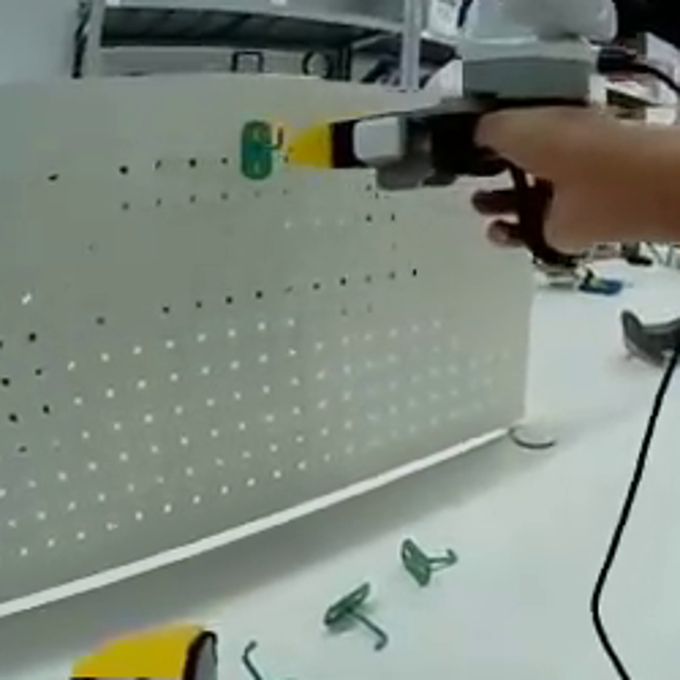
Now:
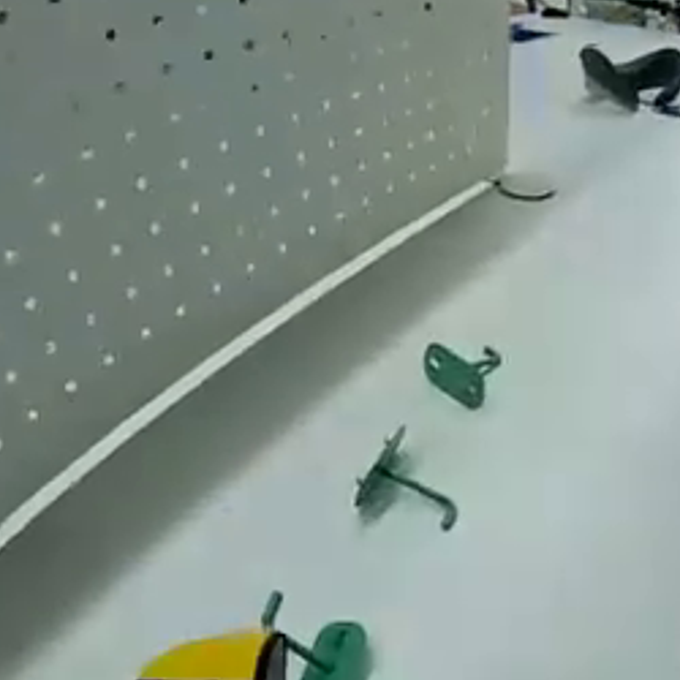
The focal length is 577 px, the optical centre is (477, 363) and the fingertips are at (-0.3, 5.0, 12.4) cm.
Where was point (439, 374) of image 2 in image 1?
[409, 560]
